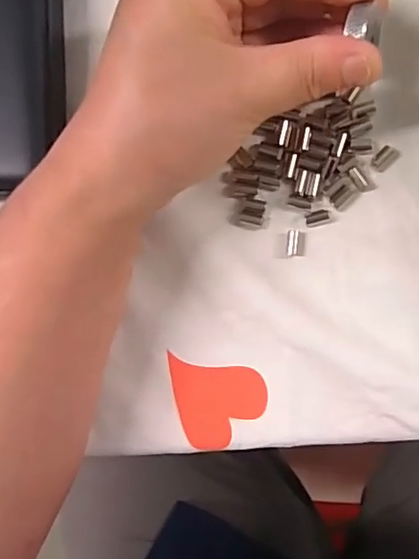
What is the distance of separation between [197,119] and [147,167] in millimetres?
24

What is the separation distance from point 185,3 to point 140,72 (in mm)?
26

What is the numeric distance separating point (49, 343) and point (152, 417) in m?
0.072

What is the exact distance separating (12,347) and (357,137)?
0.539 feet

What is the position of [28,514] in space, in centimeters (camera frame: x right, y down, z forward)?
(-7.1, 9.3, 22.1)

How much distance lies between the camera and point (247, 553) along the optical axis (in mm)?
398

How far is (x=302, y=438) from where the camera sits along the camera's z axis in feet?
0.815

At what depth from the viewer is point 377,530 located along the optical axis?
0.434 m

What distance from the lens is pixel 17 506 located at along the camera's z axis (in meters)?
0.214

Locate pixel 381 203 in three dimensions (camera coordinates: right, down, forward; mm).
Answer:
(77, -33, 244)

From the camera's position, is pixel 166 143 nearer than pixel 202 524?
Yes

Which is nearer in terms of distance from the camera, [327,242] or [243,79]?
[243,79]

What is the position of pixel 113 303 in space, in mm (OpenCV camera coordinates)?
(-38, 11, 228)

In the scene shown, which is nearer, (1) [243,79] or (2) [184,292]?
(1) [243,79]

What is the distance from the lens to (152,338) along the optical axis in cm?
25.4

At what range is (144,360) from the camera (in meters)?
0.255

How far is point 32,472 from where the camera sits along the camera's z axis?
21.5cm

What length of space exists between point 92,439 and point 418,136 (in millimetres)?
199

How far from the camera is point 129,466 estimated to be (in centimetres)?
45.6

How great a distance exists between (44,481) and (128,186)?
121 mm

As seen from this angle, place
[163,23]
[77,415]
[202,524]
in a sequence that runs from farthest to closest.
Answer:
1. [202,524]
2. [77,415]
3. [163,23]

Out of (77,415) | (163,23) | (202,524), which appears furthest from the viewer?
(202,524)

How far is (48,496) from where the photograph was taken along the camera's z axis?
0.750ft
